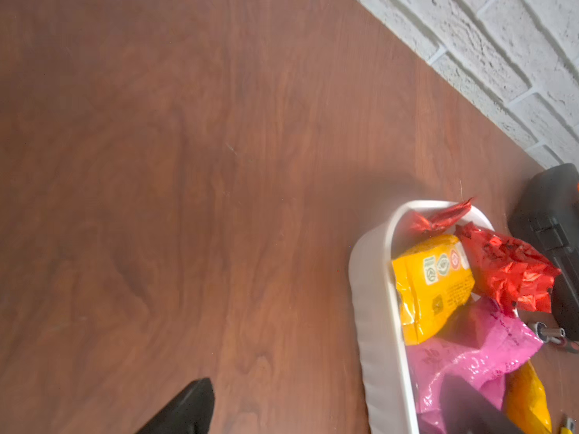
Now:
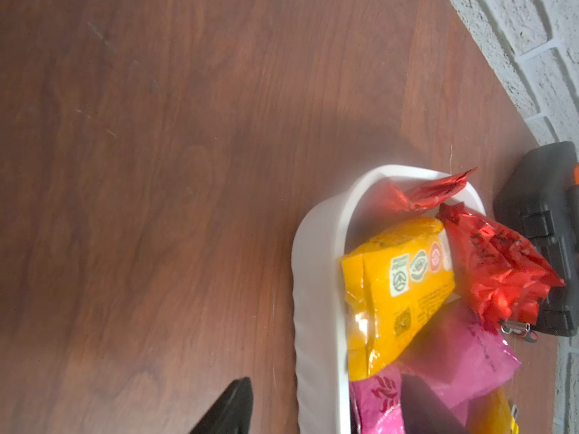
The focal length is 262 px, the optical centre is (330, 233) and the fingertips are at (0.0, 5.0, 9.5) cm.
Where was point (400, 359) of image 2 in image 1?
[440, 334]
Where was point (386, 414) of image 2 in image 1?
[436, 378]
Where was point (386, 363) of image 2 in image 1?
[430, 335]
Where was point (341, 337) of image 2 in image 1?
[396, 316]
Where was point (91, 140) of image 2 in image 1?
[230, 208]
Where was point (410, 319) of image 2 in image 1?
[442, 302]
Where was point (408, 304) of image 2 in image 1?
[440, 291]
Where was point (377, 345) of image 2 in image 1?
[421, 320]
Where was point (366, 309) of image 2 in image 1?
[411, 294]
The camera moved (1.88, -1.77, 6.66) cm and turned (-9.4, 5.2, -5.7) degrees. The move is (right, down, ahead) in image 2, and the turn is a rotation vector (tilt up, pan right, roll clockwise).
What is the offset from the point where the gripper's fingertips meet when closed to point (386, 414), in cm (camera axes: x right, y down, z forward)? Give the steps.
In image 1: (436, 378)
Lens distortion: small
Without the rotation = (436, 378) rotated by (9.4, -5.2, 5.7) degrees = (391, 330)
Parallax in y = 330 − 414 = -84 px
Pixels from centre = 330 − 233 = 97 px
Depth = (focal length × move down − pixels from centre × move ahead) / parallax = (262 × (-1.77) − 97 × 6.66) / (-84) = (-463.74 − 646.02) / (-84) = -1109.76 / (-84) = 13.2 cm
Right of the camera ≈ 2.8 cm
Down from the camera ≈ 8.6 cm
Offset = (right, down, depth) − fingertips = (2.8, 8.6, 13.2) − (0.0, 5.0, 9.5) = (2.8, 3.6, 3.7) cm
Between the fingers? no
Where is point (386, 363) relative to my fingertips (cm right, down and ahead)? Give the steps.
In image 1: (430, 335)
Lens distortion: small
Without the rotation = (430, 335) rotated by (9.4, -5.2, 5.7) degrees = (392, 293)
Parallax in y = 293 − 363 = -70 px
Pixels from centre = 293 − 233 = 60 px
Depth = (focal length × move down − pixels from centre × move ahead) / parallax = (262 × (-1.77) − 60 × 6.66) / (-70) = (-463.74 − 399.6) / (-70) = -863.34 / (-70) = 12.3 cm
Right of the camera ≈ 2.6 cm
Down from the camera ≈ 5.7 cm
Offset = (right, down, depth) − fingertips = (2.6, 5.7, 12.3) − (0.0, 5.0, 9.5) = (2.6, 0.7, 2.8) cm
Between the fingers? no
